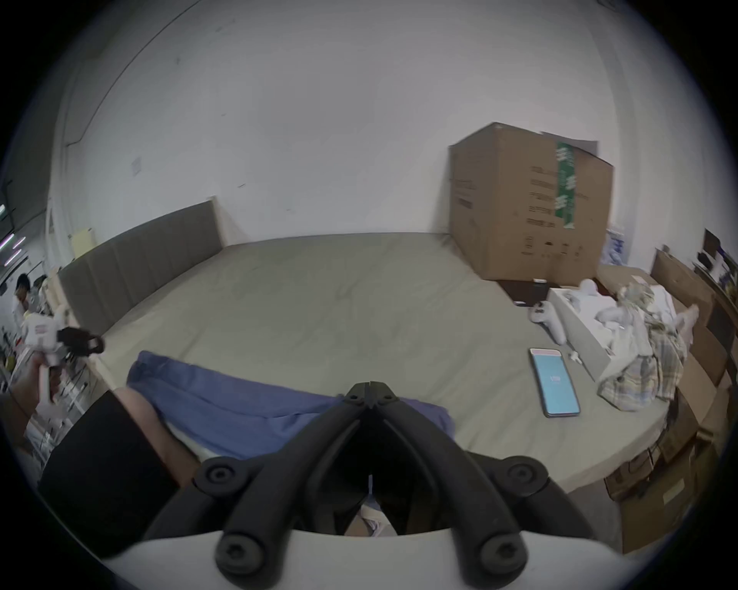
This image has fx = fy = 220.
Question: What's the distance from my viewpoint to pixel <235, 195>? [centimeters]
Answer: 118.8

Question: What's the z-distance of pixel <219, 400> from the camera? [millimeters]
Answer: 296

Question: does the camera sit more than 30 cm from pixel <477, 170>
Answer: yes

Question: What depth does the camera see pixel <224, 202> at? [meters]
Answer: 1.215

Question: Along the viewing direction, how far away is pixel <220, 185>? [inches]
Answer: 45.3

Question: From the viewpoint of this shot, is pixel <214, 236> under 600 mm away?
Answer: no

